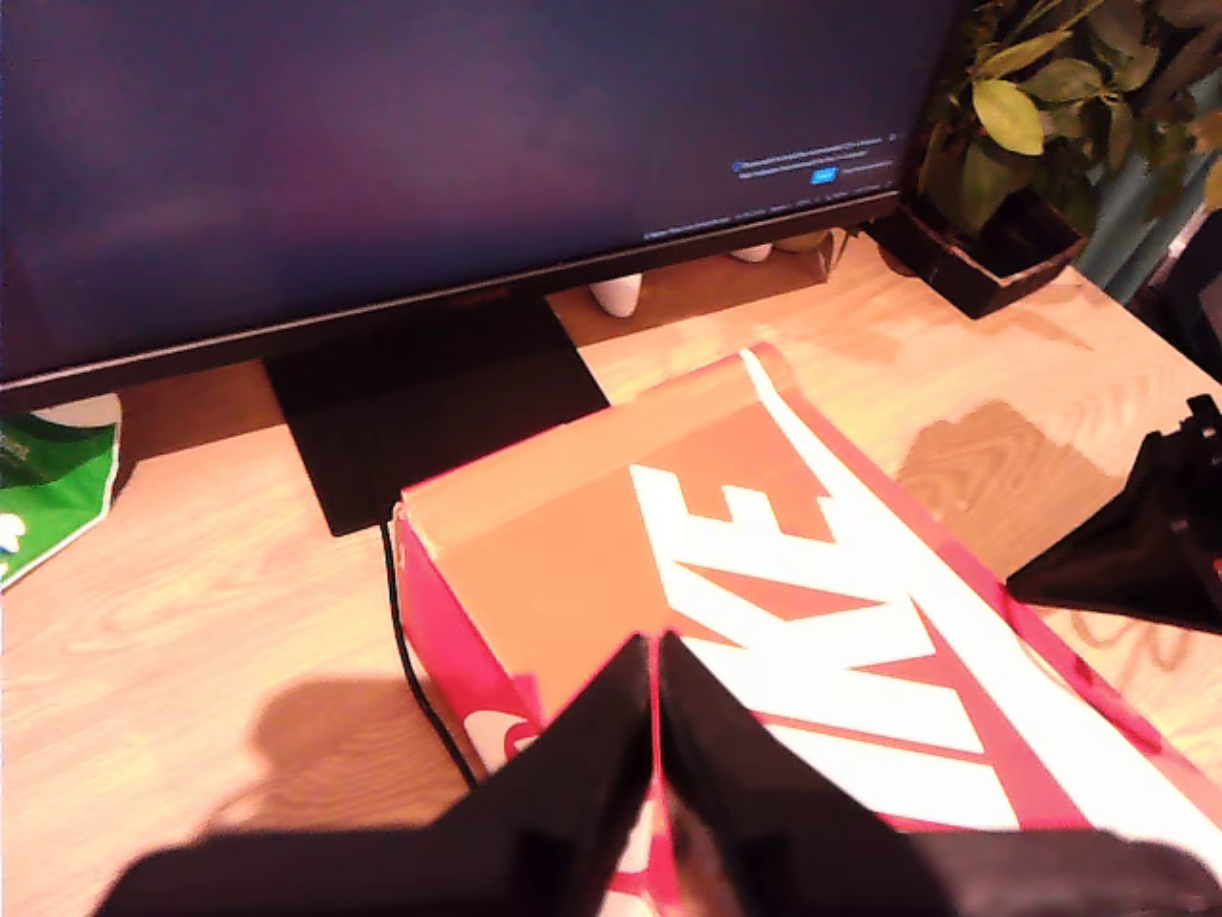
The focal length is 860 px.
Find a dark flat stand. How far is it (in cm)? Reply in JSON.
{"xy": [421, 392], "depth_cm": 52.8}
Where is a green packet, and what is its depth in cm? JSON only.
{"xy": [48, 478], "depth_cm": 44.3}
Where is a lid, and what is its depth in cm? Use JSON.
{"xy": [842, 574], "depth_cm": 37.5}
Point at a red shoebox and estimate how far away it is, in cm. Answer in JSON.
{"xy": [800, 631], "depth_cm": 35.3}
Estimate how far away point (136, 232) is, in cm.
32.1
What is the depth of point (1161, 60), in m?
0.536
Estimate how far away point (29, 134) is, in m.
0.280
